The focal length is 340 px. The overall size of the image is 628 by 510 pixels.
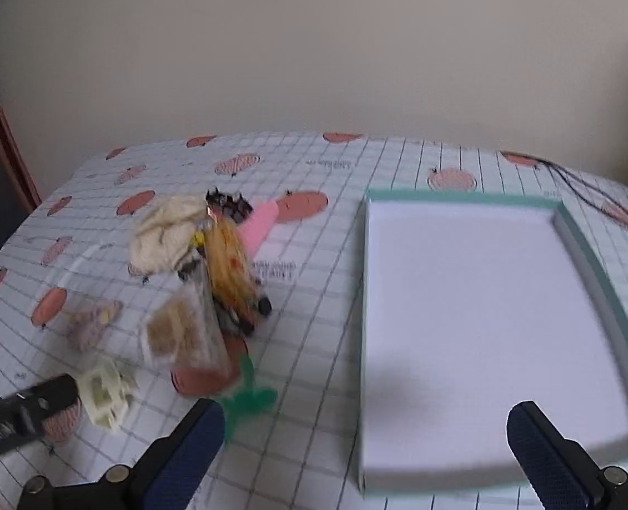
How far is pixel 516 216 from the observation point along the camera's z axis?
34.3cm

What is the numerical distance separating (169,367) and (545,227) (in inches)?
16.46

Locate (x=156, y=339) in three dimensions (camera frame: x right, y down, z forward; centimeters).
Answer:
(-13.0, 6.3, 25.1)

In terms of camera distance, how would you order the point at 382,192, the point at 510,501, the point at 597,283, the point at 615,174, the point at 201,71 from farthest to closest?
the point at 201,71, the point at 615,174, the point at 382,192, the point at 597,283, the point at 510,501

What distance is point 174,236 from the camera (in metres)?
0.355

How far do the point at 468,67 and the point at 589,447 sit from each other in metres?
0.528

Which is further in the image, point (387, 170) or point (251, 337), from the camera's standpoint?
point (387, 170)

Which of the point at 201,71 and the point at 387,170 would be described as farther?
the point at 201,71

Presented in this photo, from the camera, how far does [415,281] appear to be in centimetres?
29.5

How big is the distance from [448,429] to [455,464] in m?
0.026

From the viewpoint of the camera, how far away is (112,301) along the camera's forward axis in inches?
13.41

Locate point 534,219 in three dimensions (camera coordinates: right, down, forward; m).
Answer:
(0.254, -0.050, 0.339)

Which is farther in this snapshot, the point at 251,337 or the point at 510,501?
the point at 251,337

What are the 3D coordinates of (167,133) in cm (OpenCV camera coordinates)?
(-34.8, -29.2, 71.9)

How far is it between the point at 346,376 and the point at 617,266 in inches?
12.97

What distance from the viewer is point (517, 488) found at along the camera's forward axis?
0.153 meters

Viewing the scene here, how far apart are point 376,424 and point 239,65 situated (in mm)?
630

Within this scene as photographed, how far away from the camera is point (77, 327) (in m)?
0.322

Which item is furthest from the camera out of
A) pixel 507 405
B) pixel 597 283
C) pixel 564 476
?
pixel 597 283

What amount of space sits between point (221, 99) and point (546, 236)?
24.21 inches

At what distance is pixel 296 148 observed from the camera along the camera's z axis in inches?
21.28

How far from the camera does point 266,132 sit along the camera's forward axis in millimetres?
611

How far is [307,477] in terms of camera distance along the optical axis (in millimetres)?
188
